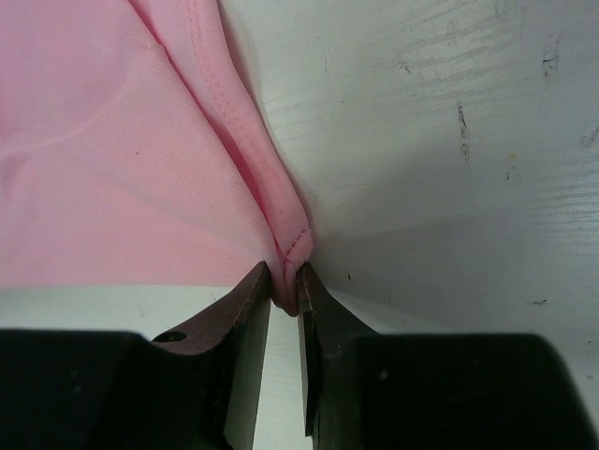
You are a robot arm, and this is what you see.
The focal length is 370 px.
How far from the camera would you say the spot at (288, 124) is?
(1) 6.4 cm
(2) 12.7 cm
2
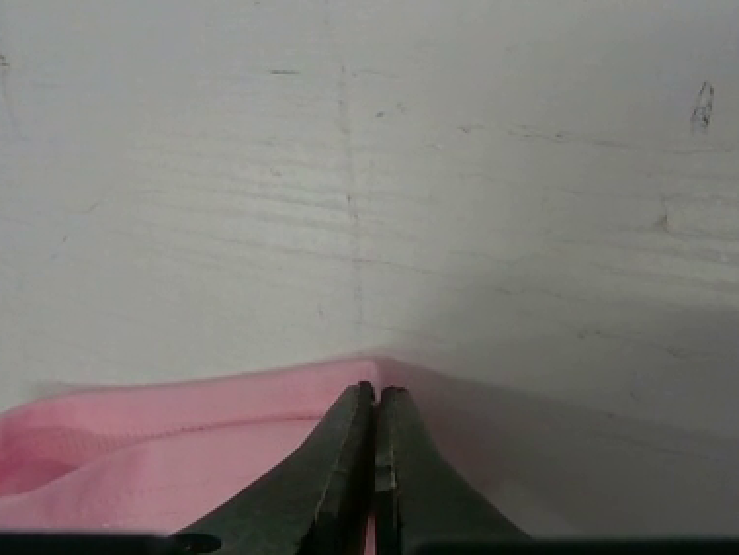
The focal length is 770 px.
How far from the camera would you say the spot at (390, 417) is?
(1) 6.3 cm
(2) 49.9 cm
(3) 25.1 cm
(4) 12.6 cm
4
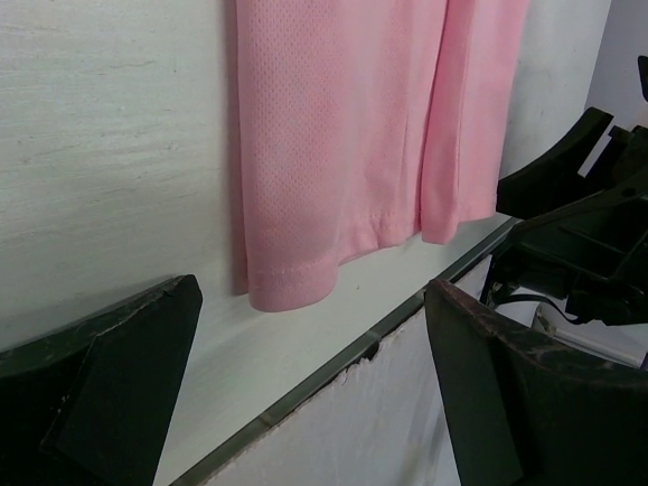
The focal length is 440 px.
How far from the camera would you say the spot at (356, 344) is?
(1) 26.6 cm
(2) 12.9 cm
1
